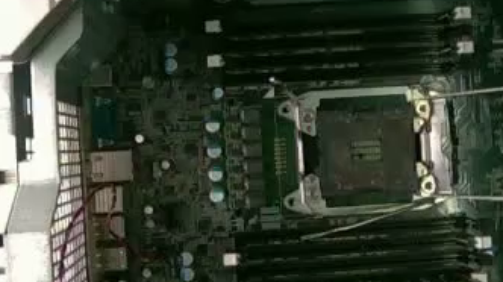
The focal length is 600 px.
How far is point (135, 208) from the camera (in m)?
0.357
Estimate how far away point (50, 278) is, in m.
0.210
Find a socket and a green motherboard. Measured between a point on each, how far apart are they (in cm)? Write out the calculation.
Socket: at (359, 156), depth ≈ 36.2 cm
Green motherboard: at (193, 214), depth ≈ 36.1 cm
Gap in the image plane ≈ 10.6 cm
Depth gap = 36.2 − 36.1 = 0.1 cm
Total distance = √(gap in the image plane² + depth gap²) = √(10.6² + 0.1²) = 10.6 cm
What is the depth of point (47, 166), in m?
0.225
